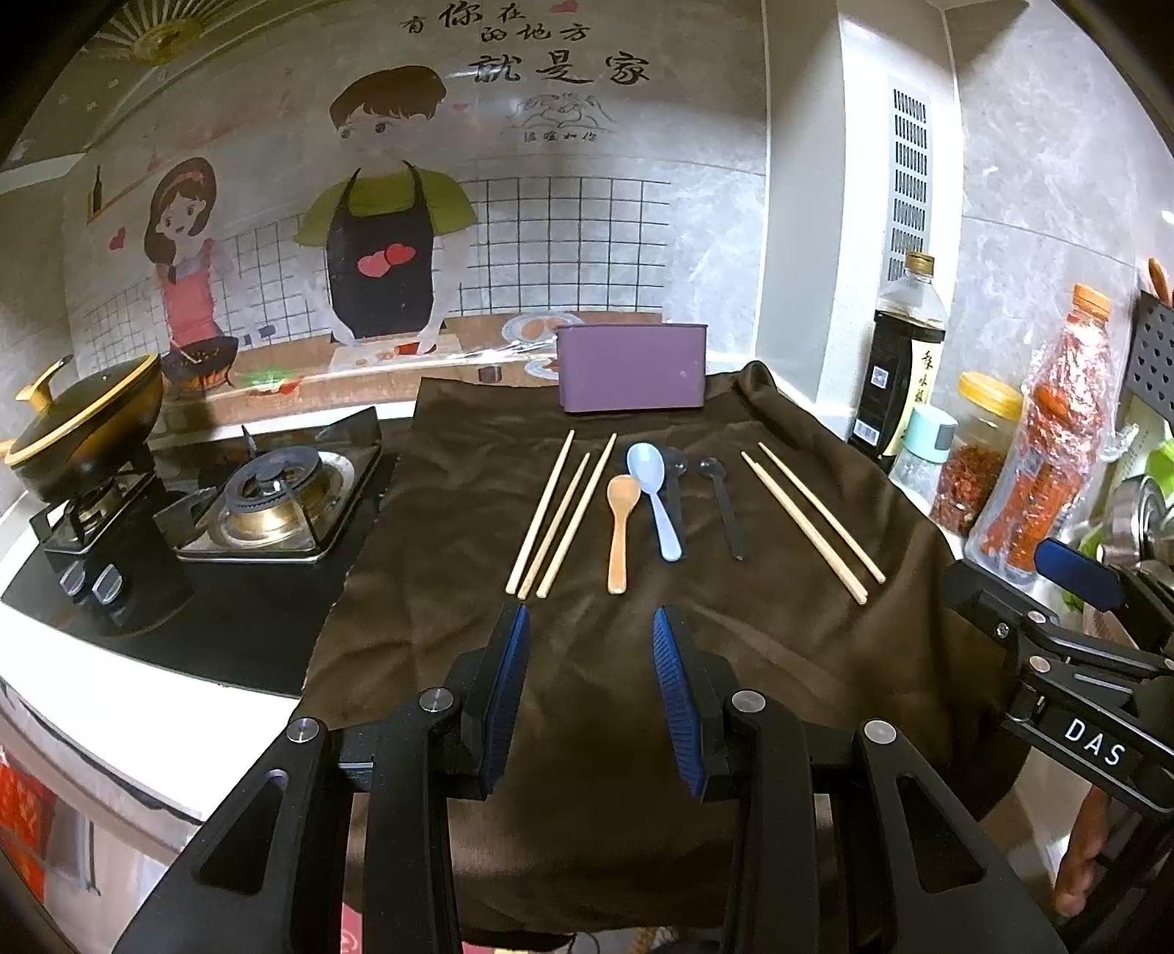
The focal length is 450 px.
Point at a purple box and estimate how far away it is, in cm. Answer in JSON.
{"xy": [609, 365], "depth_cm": 52.2}
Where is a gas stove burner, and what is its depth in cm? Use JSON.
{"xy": [279, 475], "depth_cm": 37.7}
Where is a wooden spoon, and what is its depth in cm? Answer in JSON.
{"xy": [621, 488], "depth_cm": 41.1}
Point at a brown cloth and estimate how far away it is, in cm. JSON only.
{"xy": [588, 836], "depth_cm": 16.6}
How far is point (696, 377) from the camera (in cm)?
54.2
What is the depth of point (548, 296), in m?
0.577
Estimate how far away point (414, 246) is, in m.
0.515
